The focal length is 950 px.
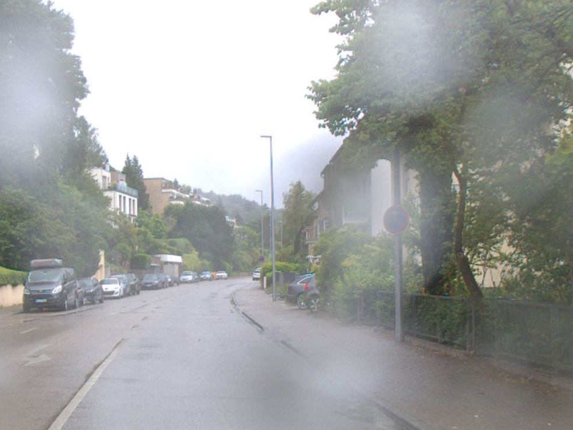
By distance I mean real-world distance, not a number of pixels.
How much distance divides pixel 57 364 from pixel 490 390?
24.8ft

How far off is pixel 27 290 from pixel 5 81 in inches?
728

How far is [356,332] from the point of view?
2378 centimetres

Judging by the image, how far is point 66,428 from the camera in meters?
9.23

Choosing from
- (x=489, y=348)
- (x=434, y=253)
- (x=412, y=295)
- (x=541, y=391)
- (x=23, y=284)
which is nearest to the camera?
(x=541, y=391)

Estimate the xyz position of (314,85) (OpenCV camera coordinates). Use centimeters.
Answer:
(53, -236, 1848)

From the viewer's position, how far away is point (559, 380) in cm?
1261

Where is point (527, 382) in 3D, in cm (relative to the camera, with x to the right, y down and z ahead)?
(320, 213, 1286)

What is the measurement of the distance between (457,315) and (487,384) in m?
4.73

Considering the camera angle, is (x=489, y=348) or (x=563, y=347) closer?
(x=563, y=347)

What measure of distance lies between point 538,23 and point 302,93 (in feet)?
25.6

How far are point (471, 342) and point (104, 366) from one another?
21.0ft

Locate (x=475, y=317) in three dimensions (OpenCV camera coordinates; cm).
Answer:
(330, 172, 1686)

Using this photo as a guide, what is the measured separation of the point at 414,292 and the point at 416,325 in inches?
27.3

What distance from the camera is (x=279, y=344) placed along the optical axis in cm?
2146

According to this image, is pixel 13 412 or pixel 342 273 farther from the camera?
pixel 342 273

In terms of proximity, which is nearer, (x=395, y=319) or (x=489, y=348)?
(x=489, y=348)

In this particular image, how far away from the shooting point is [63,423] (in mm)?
9644

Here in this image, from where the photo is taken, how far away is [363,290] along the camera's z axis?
2691 cm

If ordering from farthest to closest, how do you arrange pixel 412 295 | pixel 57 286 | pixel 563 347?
pixel 57 286
pixel 412 295
pixel 563 347

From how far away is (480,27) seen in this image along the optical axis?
11.8m

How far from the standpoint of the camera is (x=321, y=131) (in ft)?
68.7

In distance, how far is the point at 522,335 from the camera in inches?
564
